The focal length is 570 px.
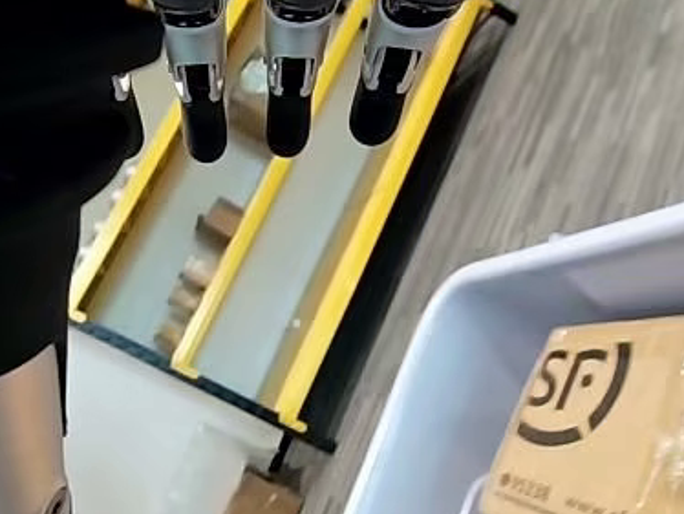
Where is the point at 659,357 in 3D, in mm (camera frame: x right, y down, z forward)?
(151, 48, 307)

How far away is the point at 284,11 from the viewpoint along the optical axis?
14.5 cm

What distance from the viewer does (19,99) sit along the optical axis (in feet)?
0.160

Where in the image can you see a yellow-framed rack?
(286, 235)

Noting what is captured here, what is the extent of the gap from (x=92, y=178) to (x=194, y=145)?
0.132m

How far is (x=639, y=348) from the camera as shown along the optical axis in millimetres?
319

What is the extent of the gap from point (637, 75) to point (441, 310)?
0.713 meters

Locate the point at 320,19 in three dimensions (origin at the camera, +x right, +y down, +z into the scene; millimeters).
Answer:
(-6, -63, 151)

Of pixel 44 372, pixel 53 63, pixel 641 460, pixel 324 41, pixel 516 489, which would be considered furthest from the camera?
pixel 516 489

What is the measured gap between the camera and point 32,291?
6.1 cm

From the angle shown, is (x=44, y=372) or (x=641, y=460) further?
(x=641, y=460)

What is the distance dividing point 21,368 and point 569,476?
12.20 inches

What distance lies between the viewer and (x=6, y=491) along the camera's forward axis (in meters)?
0.073

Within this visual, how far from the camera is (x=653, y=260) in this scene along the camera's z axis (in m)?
0.282

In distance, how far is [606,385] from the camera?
0.325 m

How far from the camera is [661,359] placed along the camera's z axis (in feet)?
1.001

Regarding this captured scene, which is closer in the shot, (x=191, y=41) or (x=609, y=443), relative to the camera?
(x=191, y=41)

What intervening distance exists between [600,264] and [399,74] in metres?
0.191
